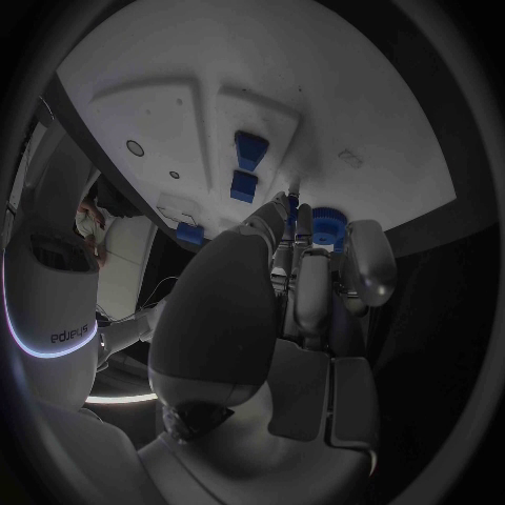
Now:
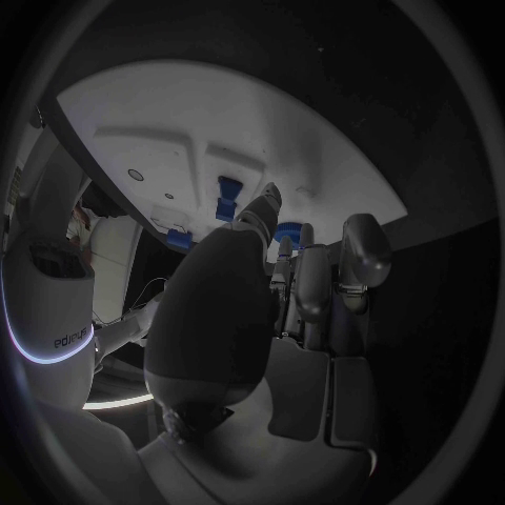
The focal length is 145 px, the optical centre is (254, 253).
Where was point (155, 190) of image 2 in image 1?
[158, 169]
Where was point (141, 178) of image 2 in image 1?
[141, 152]
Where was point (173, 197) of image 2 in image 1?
[179, 175]
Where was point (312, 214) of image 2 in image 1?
[356, 194]
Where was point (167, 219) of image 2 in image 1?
[175, 208]
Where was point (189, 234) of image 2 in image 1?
[201, 228]
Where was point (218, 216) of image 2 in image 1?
[234, 193]
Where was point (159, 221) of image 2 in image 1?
[165, 210]
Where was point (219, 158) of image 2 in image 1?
[236, 99]
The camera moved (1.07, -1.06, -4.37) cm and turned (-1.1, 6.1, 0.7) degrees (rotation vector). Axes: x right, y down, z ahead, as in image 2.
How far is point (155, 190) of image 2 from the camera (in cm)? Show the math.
Same point in image 1: (158, 169)
Lens distortion: too large to triangulate
Depth ≈ 16.5 cm
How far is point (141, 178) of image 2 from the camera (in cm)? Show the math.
Same point in image 1: (141, 152)
Lens distortion: too large to triangulate
Depth ≈ 13.9 cm
